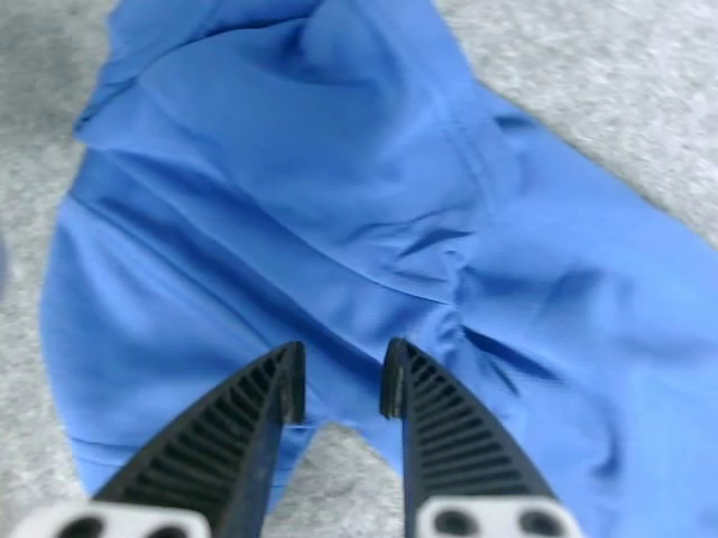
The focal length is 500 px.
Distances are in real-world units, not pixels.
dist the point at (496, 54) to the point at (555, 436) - 6 inches
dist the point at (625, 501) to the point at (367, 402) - 4 inches
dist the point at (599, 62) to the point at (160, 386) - 8 inches
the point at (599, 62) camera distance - 8 inches
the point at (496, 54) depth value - 8 inches
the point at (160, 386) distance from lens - 7 inches
